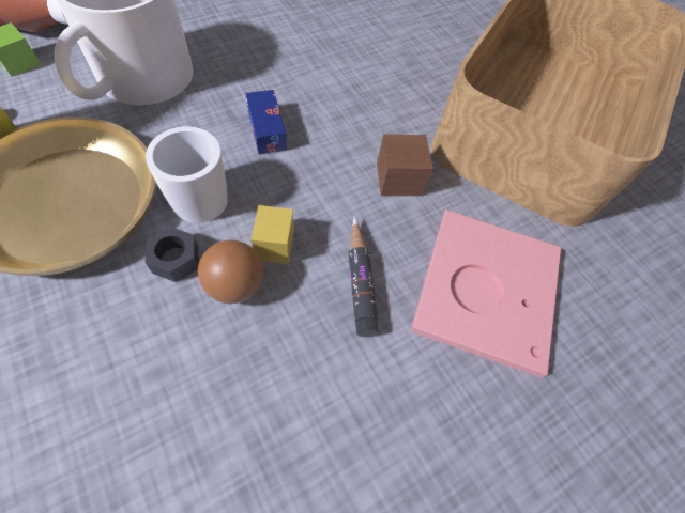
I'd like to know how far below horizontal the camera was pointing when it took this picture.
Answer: 61°.
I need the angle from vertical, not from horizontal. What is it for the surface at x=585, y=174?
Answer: 0°.
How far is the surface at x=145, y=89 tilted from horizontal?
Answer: 90°.
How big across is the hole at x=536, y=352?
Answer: 0.008 m.
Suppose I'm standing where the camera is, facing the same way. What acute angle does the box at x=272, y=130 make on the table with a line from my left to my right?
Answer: 74°.
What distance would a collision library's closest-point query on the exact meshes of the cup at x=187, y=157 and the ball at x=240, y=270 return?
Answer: 0.036 m.
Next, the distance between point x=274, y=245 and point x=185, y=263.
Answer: 0.062 m.
